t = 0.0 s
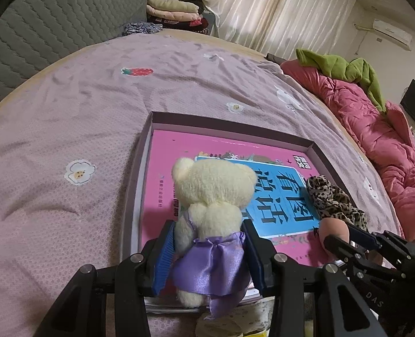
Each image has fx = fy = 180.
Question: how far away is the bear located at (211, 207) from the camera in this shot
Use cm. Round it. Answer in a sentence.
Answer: The bear located at (211, 207) appears at a camera distance of 10 cm.

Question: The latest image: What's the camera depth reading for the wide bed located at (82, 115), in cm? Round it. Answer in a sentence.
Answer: Measured from the camera, the wide bed located at (82, 115) is 21 cm away.

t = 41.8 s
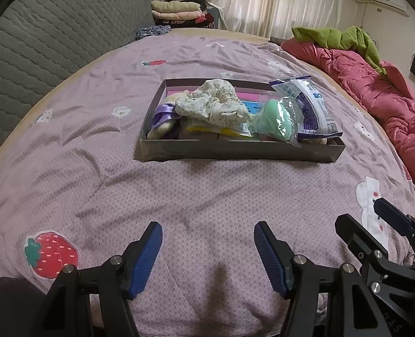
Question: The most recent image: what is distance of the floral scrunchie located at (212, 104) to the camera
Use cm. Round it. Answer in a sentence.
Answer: The z-distance from the camera to the floral scrunchie located at (212, 104) is 19 cm.

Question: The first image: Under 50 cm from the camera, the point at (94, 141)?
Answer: Yep

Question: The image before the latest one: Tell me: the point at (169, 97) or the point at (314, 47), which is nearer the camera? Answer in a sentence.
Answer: Of the point at (314, 47) and the point at (169, 97), the one nearer the lens is the point at (169, 97).

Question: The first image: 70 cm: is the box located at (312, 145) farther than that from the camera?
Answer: Nope

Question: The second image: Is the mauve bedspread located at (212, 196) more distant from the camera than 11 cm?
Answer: Yep

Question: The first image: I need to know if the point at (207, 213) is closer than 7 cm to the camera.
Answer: Nope

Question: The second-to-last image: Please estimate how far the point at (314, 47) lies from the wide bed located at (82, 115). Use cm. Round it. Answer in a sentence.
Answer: Between the point at (314, 47) and the wide bed located at (82, 115), the distance is 327 cm.

